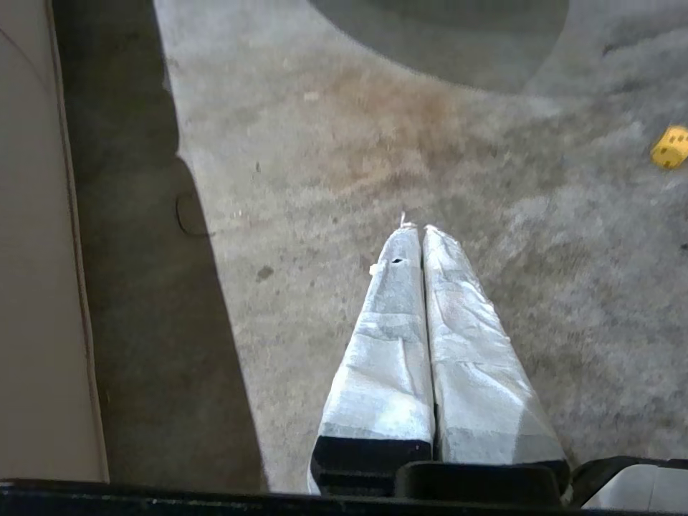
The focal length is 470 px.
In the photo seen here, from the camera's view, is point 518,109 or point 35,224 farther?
point 518,109

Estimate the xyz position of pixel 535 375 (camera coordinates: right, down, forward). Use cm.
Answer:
(27.5, 17.0, 64.1)

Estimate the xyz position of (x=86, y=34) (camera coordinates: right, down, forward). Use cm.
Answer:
(-48.7, -42.4, 91.2)

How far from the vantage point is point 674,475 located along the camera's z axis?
1.214 ft

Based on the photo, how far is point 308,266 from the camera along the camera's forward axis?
0.72m

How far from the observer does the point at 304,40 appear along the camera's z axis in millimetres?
892

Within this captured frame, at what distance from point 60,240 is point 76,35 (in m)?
0.58

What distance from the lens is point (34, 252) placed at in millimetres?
472

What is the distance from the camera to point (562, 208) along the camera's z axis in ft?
2.43

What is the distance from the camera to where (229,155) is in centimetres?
80.0

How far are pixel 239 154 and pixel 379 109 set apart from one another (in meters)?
0.26

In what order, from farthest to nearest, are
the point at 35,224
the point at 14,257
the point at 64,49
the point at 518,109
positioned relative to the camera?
the point at 64,49, the point at 518,109, the point at 35,224, the point at 14,257

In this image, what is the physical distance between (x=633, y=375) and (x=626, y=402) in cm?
4.1

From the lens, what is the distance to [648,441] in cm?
60.4

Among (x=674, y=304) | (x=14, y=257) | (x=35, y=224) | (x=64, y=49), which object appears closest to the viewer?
(x=14, y=257)

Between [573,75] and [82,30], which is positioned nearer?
[573,75]

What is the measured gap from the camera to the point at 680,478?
1.211 feet

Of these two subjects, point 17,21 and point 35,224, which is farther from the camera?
point 17,21

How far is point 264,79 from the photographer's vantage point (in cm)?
85.8

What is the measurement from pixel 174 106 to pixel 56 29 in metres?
0.30

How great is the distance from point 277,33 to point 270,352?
0.61m

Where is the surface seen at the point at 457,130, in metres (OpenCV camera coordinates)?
(0.201, -0.224, 0.804)

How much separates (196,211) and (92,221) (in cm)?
16.4
